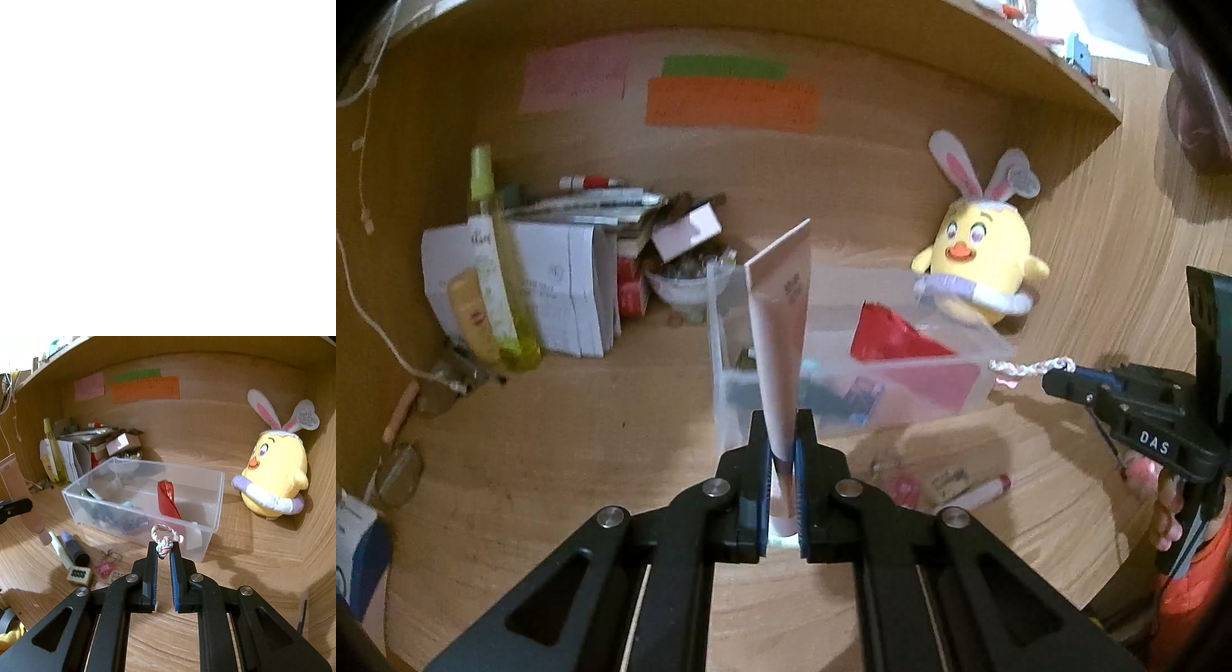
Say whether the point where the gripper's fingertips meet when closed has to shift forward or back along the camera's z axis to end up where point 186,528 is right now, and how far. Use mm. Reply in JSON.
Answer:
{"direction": "forward", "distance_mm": 59}

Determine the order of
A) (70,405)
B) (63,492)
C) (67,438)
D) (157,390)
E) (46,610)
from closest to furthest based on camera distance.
(46,610) → (63,492) → (157,390) → (67,438) → (70,405)

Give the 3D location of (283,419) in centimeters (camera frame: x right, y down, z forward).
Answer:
(27.6, -20.1, 26.7)

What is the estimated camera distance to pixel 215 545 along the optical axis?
24.7 centimetres

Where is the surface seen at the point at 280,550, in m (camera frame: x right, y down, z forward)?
(0.203, 0.080, 0.225)

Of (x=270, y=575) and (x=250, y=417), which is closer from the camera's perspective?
(x=270, y=575)

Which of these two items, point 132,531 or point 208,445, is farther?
point 208,445

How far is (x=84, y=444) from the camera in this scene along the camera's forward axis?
14.47 inches

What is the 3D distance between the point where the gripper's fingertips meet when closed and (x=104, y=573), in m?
0.126

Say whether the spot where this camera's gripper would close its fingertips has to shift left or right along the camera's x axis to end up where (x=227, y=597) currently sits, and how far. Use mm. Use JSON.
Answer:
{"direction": "right", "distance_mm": 34}

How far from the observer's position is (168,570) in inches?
8.31

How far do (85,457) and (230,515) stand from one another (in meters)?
0.396

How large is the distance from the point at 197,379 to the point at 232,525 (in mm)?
343

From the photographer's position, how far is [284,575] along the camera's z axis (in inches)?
7.23

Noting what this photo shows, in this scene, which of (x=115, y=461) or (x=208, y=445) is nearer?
(x=115, y=461)

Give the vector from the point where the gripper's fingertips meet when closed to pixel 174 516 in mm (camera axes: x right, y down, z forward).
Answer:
(14, -21, 107)

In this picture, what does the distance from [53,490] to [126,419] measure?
31.1 cm

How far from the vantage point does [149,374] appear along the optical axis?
1.048 feet

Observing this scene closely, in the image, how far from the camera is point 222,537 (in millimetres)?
261

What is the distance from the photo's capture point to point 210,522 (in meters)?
0.293

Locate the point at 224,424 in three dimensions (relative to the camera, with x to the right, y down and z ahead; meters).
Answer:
(0.141, -0.196, 0.341)

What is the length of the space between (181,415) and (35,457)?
51.6 cm

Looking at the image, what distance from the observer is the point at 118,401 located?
0.394 m

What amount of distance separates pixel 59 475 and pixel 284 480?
56.3 centimetres

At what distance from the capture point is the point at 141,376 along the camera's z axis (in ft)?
1.077

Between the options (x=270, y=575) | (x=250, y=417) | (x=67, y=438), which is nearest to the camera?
(x=270, y=575)

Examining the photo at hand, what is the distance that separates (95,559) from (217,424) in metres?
0.391
